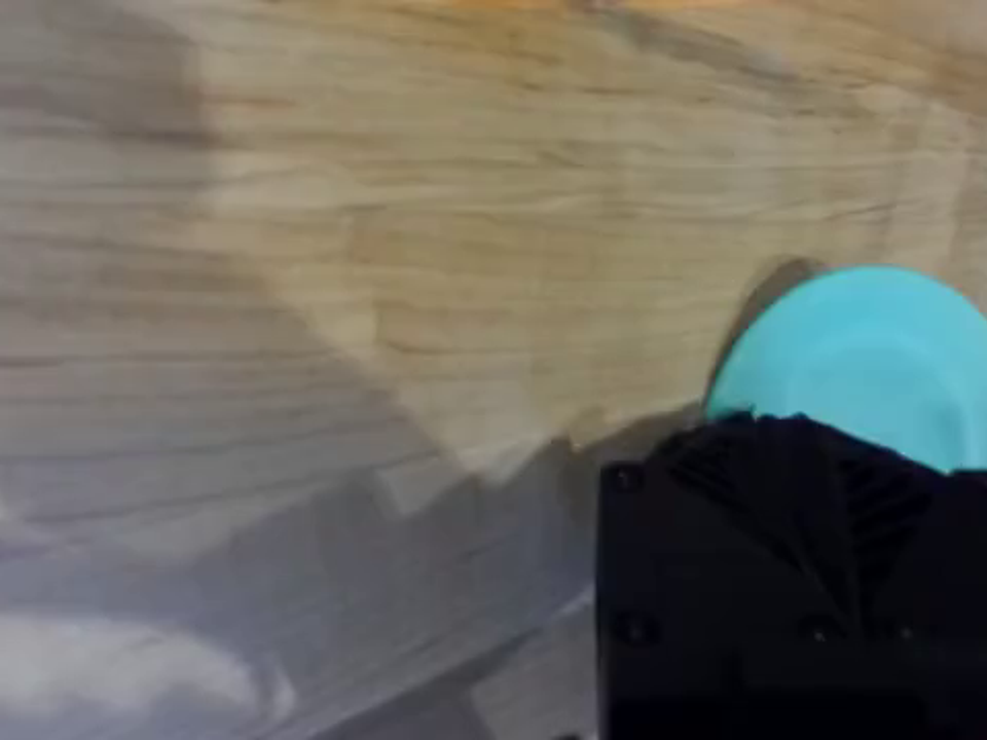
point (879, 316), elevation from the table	39 mm.
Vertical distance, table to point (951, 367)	50 mm.
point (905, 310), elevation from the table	43 mm.
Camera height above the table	119 mm.
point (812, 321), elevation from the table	29 mm.
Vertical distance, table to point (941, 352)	49 mm.
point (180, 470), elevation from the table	0 mm.
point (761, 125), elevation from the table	0 mm.
